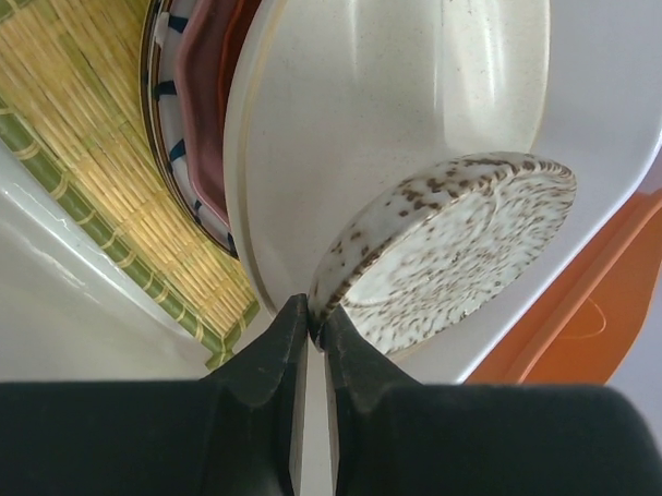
Comparing the spot at column 40, row 96 and the spot at column 419, row 186, the more distant object is the spot at column 40, row 96.
The estimated depth of the spot at column 141, row 322 from the camera is 25.0 cm.
Along the camera's viewing axis, the spot at column 484, row 379 is 34.4 cm out.
Of the spot at column 70, row 210 and the spot at column 262, row 374, the shallower in depth is the spot at column 262, row 374.
The image puts the spot at column 137, row 347 at a depth of 25.6 cm.
The Euclidean distance from the spot at column 484, row 379 to the spot at column 70, row 210 measures 31.2 cm.
